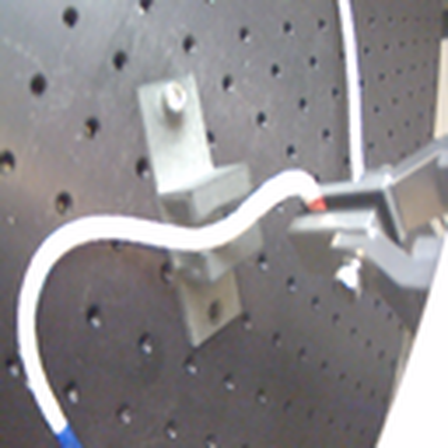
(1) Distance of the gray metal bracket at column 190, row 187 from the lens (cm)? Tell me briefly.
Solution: It's roughly 13.1 cm from the lens.
